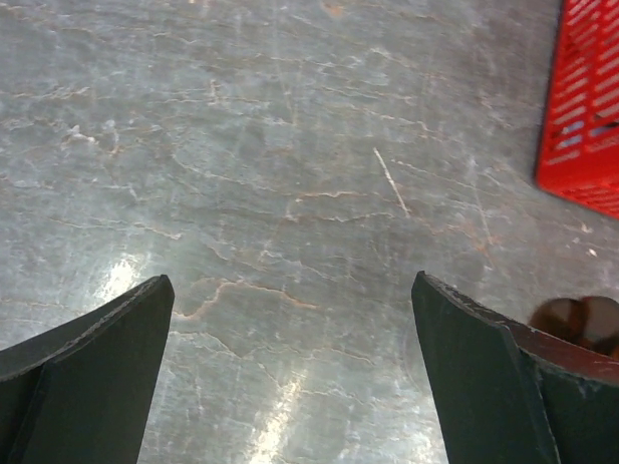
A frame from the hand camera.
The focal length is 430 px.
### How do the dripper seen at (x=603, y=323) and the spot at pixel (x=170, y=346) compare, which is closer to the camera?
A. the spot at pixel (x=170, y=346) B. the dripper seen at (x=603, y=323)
B

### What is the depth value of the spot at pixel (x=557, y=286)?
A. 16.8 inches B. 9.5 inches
A

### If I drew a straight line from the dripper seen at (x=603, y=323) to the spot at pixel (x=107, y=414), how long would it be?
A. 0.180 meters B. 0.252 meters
B

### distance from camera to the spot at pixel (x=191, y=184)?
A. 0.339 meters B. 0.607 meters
A

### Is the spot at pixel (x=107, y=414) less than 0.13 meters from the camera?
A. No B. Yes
B

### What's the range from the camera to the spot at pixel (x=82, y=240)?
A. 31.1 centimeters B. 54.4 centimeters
A

